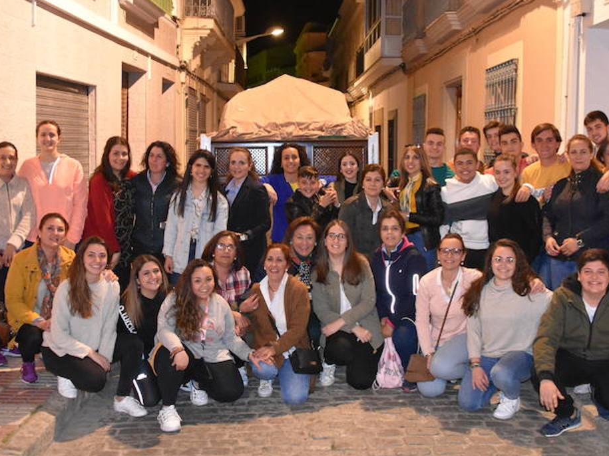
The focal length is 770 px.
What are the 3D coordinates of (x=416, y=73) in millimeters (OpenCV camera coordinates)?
(2523, -3471, 17162)

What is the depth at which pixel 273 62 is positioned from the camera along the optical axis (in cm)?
5922

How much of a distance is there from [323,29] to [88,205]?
44.3 meters

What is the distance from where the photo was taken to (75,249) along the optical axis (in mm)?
6740

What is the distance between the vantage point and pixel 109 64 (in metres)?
11.0

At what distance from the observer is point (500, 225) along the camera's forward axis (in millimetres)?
6228

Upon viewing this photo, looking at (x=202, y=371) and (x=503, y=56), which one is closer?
(x=202, y=371)

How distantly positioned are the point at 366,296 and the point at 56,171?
2745 mm

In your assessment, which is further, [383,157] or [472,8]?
[383,157]

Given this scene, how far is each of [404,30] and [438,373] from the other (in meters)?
13.2

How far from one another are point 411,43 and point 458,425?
12.0m

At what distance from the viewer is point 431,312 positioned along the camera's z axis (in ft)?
19.3

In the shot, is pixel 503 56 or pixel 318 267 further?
pixel 503 56

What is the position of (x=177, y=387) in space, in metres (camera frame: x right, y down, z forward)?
(-0.88, 1.11, 5.38)

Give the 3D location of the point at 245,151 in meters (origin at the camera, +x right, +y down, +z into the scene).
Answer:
(-0.54, -0.71, 7.13)

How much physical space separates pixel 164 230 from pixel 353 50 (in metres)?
24.7

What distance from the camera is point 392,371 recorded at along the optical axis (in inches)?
238

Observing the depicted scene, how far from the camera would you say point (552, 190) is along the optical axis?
6.14 metres

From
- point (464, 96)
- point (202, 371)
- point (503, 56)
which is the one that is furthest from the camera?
point (464, 96)

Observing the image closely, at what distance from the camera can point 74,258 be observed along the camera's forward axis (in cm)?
559

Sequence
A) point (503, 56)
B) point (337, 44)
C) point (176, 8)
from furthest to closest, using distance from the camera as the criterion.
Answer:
point (337, 44) → point (176, 8) → point (503, 56)

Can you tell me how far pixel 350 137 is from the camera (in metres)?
9.86

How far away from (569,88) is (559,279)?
111 inches
